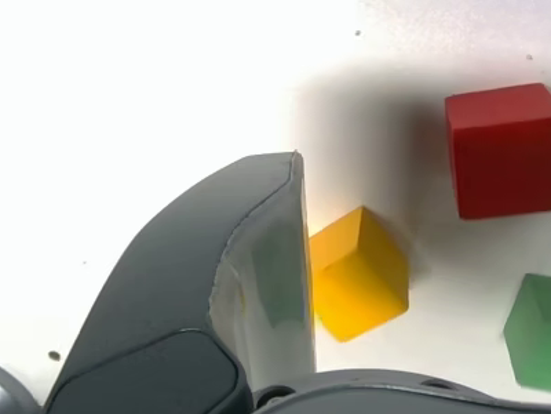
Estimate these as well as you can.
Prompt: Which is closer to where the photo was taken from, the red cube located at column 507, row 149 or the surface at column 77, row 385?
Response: The surface at column 77, row 385.

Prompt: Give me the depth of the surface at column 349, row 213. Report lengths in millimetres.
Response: 266mm.

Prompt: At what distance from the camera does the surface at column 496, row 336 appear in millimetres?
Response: 288mm.

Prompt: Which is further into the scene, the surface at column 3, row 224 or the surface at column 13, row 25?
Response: The surface at column 3, row 224.

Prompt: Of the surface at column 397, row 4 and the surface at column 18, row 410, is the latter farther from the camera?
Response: Yes.

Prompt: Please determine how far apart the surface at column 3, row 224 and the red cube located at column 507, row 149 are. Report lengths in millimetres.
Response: 273mm.

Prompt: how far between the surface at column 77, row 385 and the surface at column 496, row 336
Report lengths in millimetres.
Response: 266mm.

